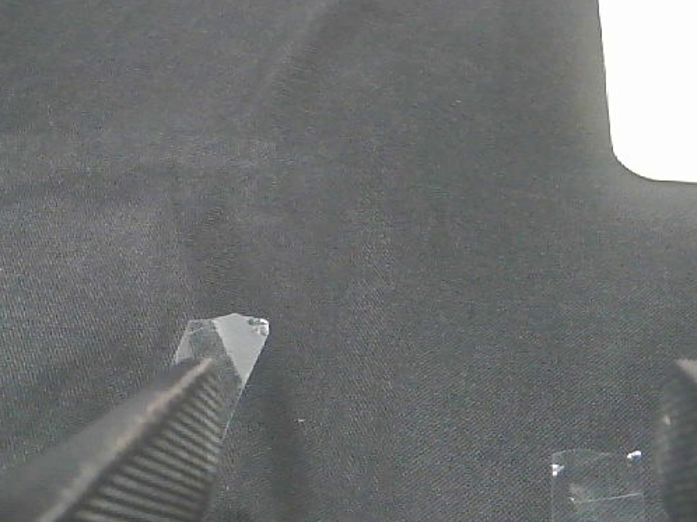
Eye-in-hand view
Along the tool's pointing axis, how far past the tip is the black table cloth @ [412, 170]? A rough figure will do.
38 centimetres.
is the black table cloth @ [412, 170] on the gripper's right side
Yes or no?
No.
